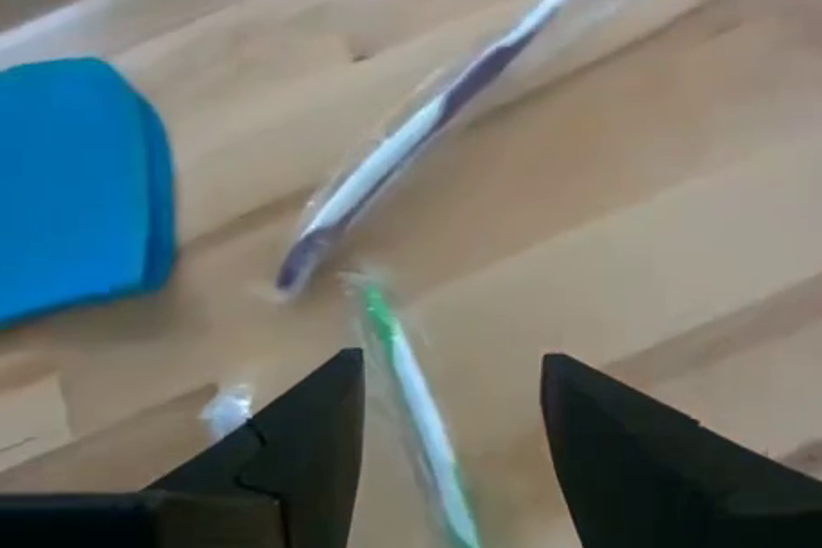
Question: Calling sorted(objects, key=lambda o: o.y) on pixel coordinates with y pointing down, which is first, the purple toothbrush at <423, 126> or the wrapped green toothbrush at <414, 402>?
Answer: The purple toothbrush.

Question: After rotating the image 180 degrees, would the wrapped green toothbrush at <414, 402> be shown lower than the purple toothbrush at <423, 126>?
Answer: No.

